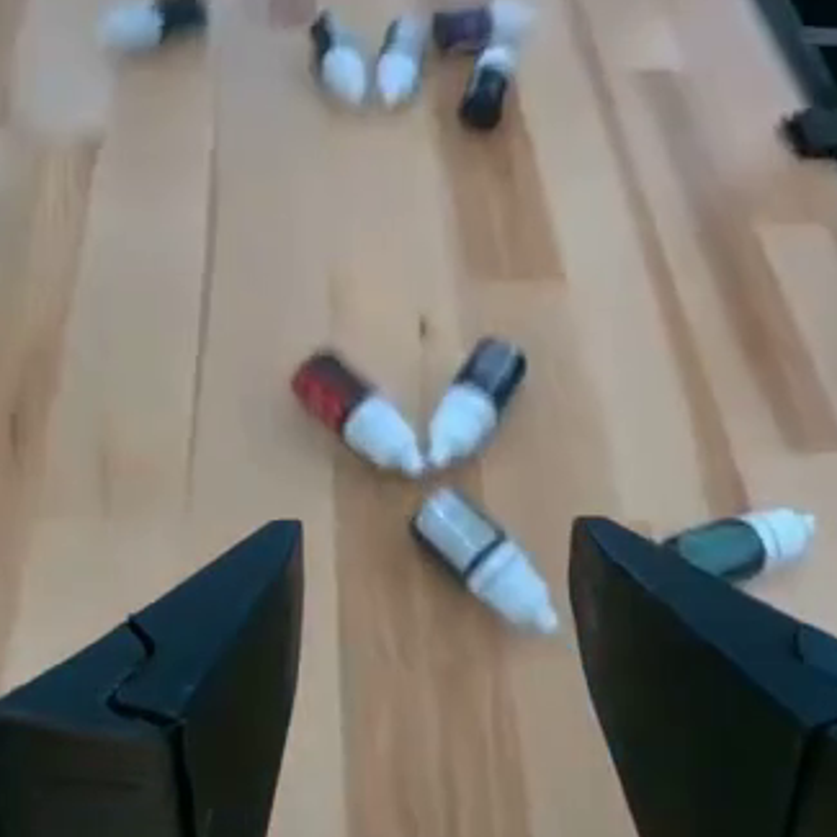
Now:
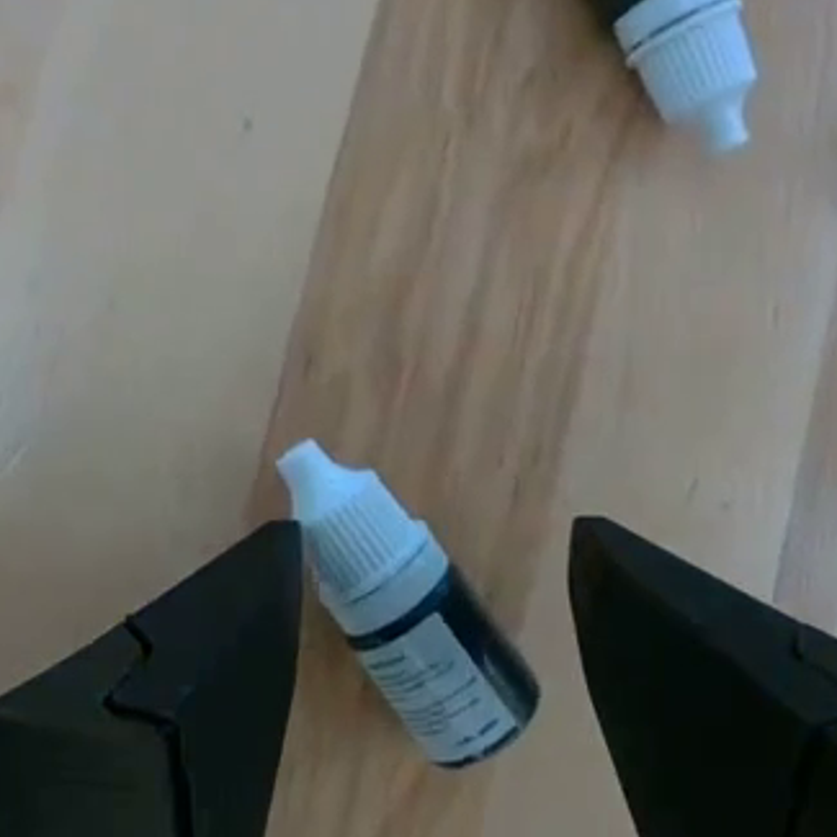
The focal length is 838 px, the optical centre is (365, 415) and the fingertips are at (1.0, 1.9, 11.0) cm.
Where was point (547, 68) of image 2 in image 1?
[440, 618]
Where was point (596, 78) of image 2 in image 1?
[471, 615]
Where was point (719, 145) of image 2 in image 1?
[546, 630]
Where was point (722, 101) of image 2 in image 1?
[535, 609]
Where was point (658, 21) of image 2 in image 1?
[486, 577]
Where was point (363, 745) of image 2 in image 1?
out of view
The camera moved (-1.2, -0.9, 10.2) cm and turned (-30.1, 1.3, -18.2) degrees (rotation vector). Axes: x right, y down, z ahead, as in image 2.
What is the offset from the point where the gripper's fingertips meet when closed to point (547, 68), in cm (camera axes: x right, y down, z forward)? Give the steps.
Match in image 1: (440, 618)
Lens distortion: small
With the camera's turn undone = (440, 618) rotated by (30.1, -1.3, 18.2) degrees = (425, 185)
Shift in x = 425 - 547 = -122 px
Pixels from centre = 425 - 365 = 60 px
Depth = (focal length * move right - pixels from centre * move ahead) / shift = (838 * (-1.2) - 60 * 10.2) / (-122) = (-1005.6 - 612) / (-122) = -1617.6 / (-122) = 13.3 cm
Right of the camera = (x - centre x) * depth / focal length = (547 - 365) * 13.3 / 838 = 2.9 cm
Down from the camera = (y - centre y) * depth / focal length = (68 - 415) * 13.3 / 838 = -5.5 cm
Offset = (right, down, depth) - fingertips = (2.9, -5.5, 13.3) - (1.0, 1.9, 11.0) = (1.9, -7.4, 2.3) cm
Is that point where the fingertips would close? no
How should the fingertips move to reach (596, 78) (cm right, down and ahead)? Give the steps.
Match in image 1: (471, 615)
Lens distortion: small
With the camera's turn undone = (471, 615) rotated by (30.1, -1.3, 18.2) degrees = (455, 193)
Shift in x = 455 - 596 = -141 px
Pixels from centre = 455 - 365 = 90 px
Depth = (focal length * move right - pixels from centre * move ahead) / shift = (838 * (-1.2) - 90 * 10.2) / (-141) = (-1005.6 - 918) / (-141) = -1923.6 / (-141) = 13.6 cm
Right of the camera = (x - centre x) * depth / focal length = (596 - 365) * 13.6 / 838 = 3.7 cm
Down from the camera = (y - centre y) * depth / focal length = (78 - 415) * 13.6 / 838 = -5.5 cm
Offset = (right, down, depth) - fingertips = (3.7, -5.5, 13.6) - (1.0, 1.9, 11.0) = (2.7, -7.4, 2.6) cm
Is that point where the fingertips would close? no
